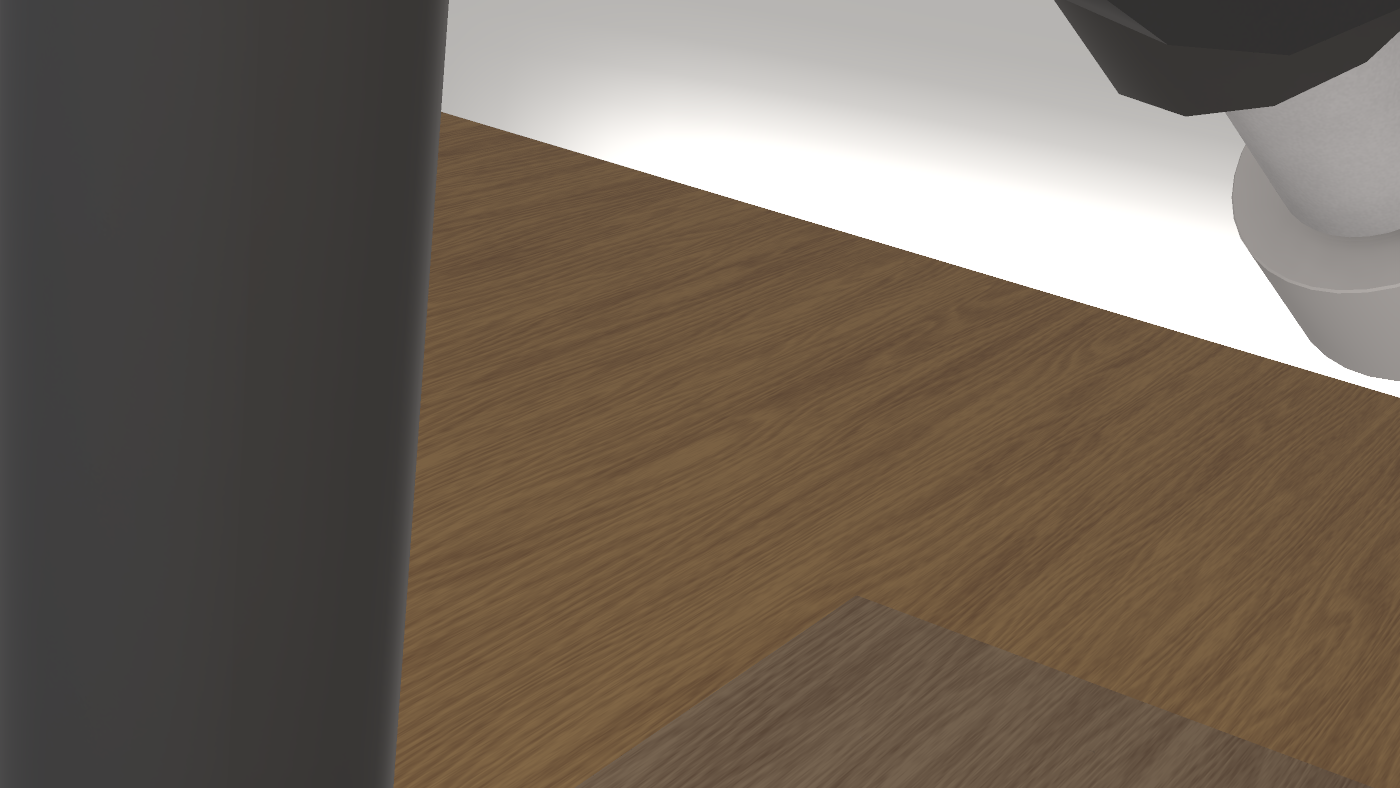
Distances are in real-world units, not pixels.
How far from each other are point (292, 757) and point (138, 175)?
11.8 cm

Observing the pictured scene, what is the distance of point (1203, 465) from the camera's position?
397.0 cm

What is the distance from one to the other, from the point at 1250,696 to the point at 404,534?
2792mm

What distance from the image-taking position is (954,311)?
4.624m

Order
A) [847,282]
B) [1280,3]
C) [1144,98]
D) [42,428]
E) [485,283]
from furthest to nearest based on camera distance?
[847,282], [485,283], [1144,98], [42,428], [1280,3]

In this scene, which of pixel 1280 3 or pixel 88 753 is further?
pixel 88 753

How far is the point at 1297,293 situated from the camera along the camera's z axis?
0.483m

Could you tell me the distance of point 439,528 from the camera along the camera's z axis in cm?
318.4

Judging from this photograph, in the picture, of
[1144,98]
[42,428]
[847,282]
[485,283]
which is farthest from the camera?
[847,282]

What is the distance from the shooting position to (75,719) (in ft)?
1.392

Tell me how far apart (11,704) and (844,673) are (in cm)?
60.3

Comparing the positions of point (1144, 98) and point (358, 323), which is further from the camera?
point (1144, 98)

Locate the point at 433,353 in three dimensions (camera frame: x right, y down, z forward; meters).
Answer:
(-0.453, -0.069, 3.871)

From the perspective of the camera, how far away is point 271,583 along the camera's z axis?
0.416 meters

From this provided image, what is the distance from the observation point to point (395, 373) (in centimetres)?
42.2

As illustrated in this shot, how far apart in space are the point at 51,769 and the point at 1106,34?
0.241 metres

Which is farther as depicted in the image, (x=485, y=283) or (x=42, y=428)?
(x=485, y=283)

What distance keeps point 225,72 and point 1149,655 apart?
9.536 feet

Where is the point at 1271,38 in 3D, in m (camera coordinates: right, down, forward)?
(0.092, -0.057, 0.367)

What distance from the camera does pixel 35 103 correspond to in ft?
1.279

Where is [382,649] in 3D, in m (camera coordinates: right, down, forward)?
(-0.062, 0.050, 0.444)

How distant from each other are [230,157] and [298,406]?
0.048 meters

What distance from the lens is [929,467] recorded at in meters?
3.737
